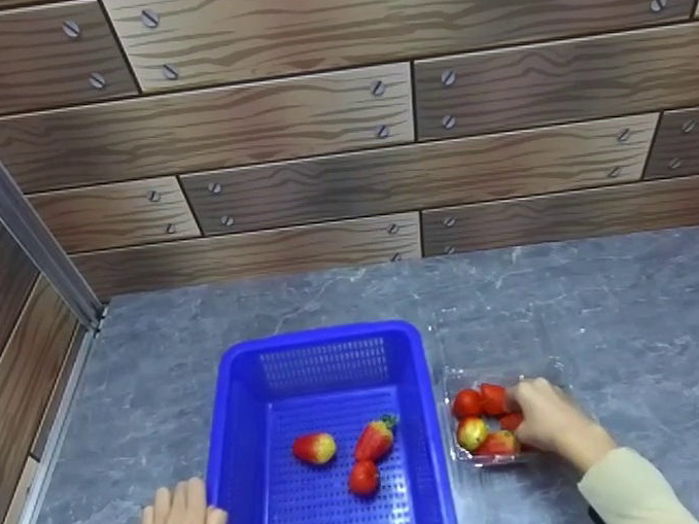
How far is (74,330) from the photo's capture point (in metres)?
0.989

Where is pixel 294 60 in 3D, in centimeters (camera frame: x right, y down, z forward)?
(-6.8, -25.5, 71.9)

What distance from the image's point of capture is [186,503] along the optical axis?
0.600 m

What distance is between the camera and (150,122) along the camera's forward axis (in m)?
0.774

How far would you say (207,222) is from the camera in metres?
0.899

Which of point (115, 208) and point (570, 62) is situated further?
point (115, 208)

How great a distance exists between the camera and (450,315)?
0.867 m

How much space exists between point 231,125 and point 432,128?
10.95 inches

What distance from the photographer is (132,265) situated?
3.195 feet

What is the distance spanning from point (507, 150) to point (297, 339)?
0.410 meters

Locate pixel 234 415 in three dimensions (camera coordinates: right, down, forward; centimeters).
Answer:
(-14.3, 19.2, 70.2)

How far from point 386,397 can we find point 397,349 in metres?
0.073

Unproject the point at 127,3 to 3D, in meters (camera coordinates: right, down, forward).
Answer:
(-0.253, -0.296, 0.661)

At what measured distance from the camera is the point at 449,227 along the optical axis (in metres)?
0.929

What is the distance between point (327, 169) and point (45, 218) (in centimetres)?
44.7

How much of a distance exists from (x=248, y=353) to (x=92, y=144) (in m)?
0.365

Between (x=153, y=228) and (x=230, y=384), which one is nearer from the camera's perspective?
(x=230, y=384)

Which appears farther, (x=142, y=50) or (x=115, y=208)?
(x=115, y=208)

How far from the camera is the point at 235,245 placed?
3.116 feet

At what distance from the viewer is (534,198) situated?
2.910ft

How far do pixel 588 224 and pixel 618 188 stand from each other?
0.281 feet
